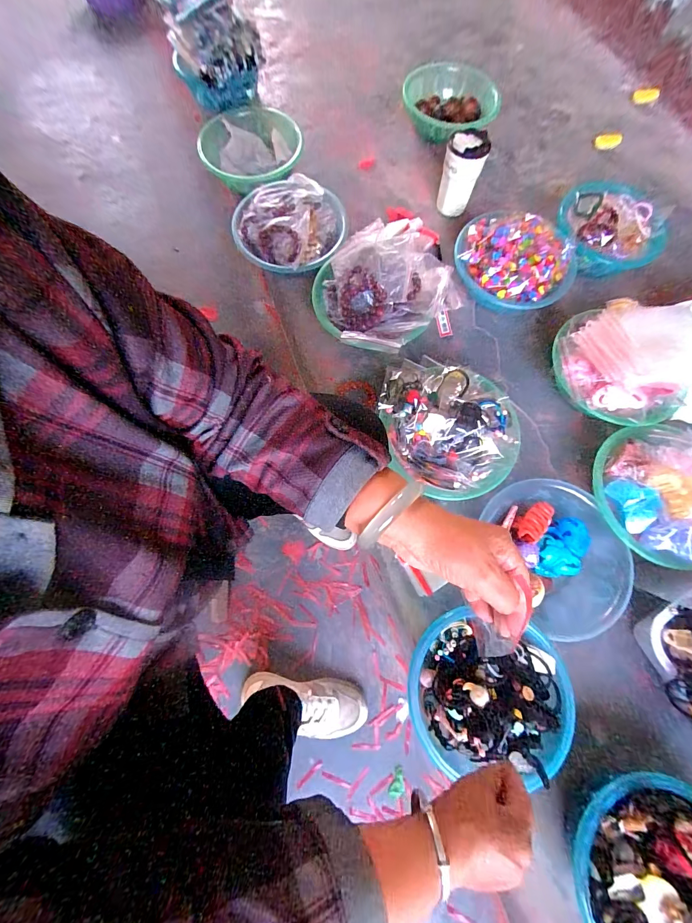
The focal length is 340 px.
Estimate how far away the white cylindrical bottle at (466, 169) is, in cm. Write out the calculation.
Edges: (471, 130), (455, 218)
Actual size ≈ 19.2 cm
Size in the image = √((471 − 455)² + (218 − 130)²) = 89 px
Distance = focal length × actual size / size in the image = 340 × 19.2 / 89 = 73.3 cm
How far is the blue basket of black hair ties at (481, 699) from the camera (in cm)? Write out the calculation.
Edges: (459, 606), (459, 778)
Actual size ≈ 24.8 cm
Size in the image = 778 − 606 = 172 px
Distance = focal length × actual size / size in the image = 340 × 24.8 / 172 = 49.0 cm
